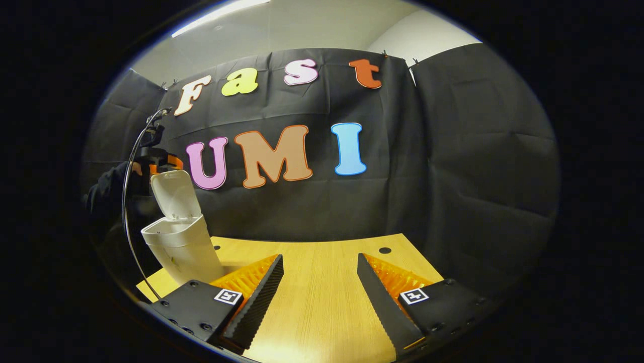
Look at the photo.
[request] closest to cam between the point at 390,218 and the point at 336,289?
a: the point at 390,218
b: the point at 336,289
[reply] b
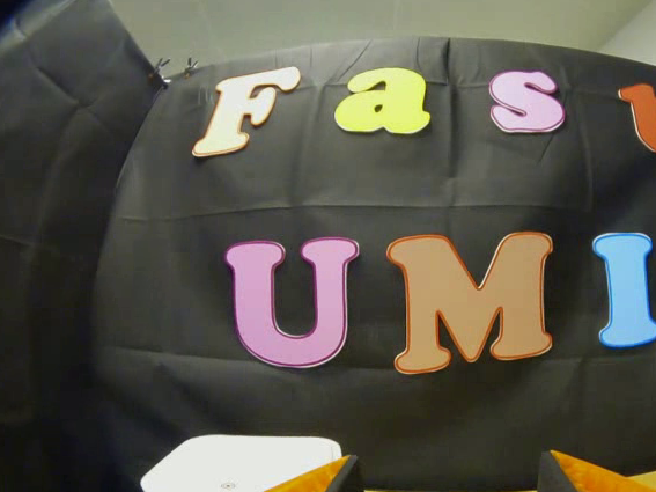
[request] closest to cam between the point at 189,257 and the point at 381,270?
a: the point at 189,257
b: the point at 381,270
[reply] b
